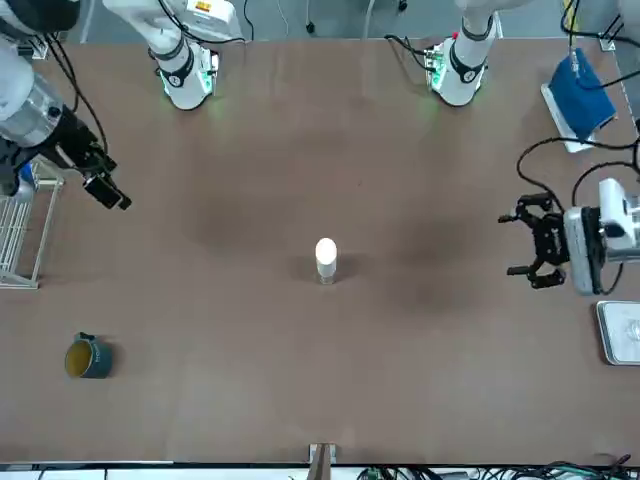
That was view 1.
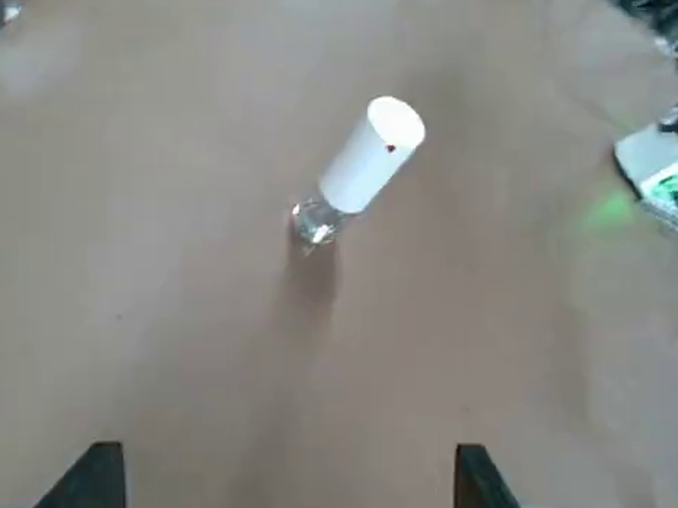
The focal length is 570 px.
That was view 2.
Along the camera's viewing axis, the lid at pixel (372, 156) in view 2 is 52.8 cm out.
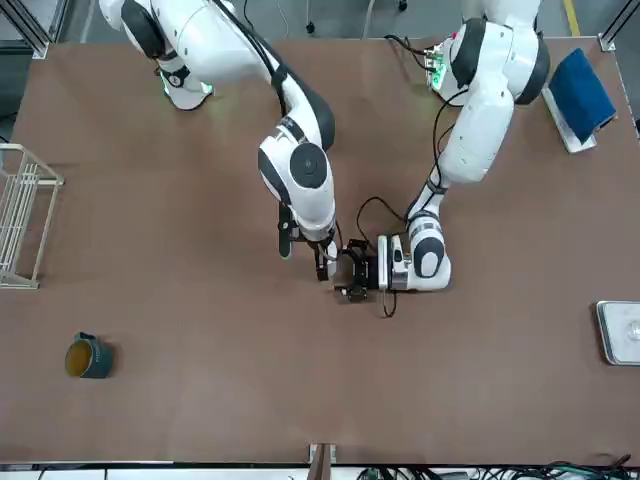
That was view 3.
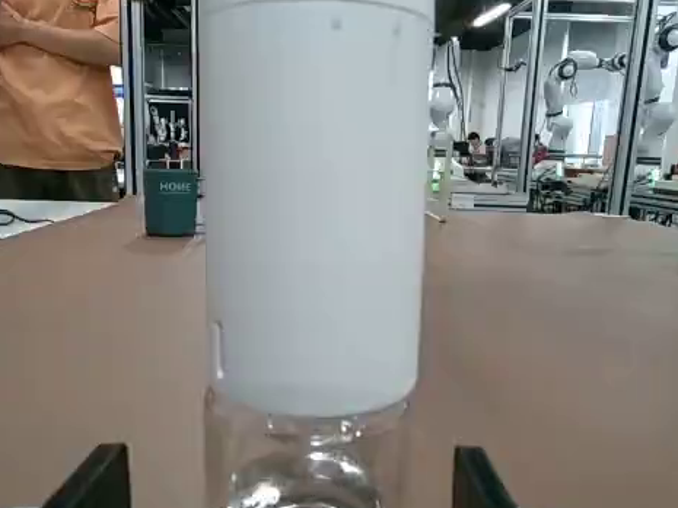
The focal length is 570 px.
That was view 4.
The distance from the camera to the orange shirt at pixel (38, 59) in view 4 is 149.4 cm.
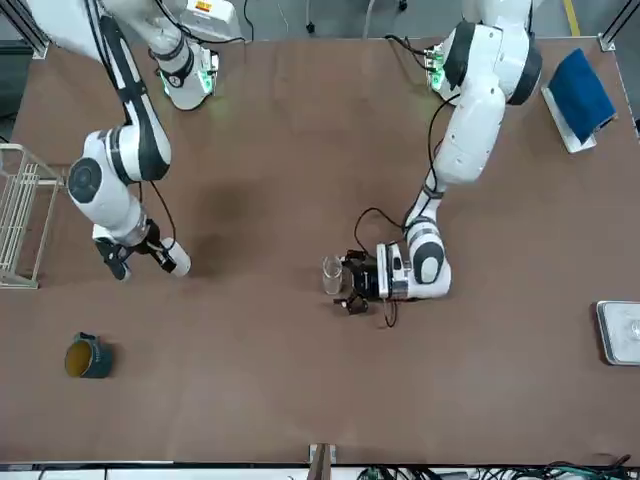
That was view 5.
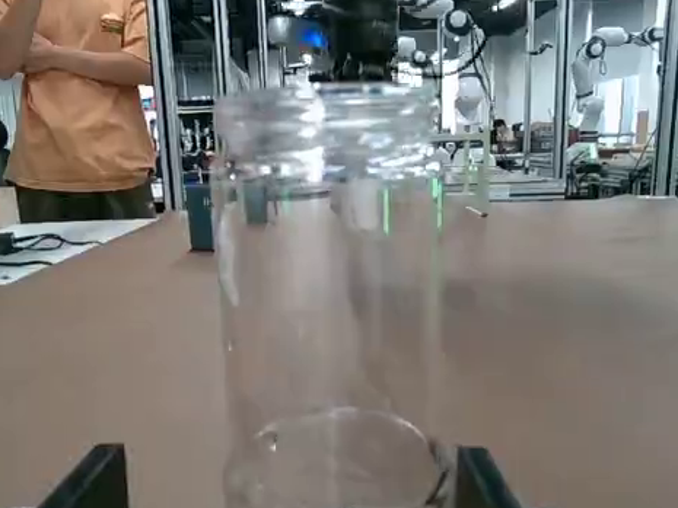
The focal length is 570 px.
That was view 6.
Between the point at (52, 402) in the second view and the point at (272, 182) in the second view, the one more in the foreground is the point at (52, 402) in the second view.
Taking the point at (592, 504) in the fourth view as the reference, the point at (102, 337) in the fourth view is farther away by 17.3 cm.
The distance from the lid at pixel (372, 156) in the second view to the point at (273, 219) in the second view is 16.8 cm.
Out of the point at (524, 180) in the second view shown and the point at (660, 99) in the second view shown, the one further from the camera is the point at (660, 99) in the second view shown.
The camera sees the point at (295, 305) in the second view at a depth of 60.2 cm.
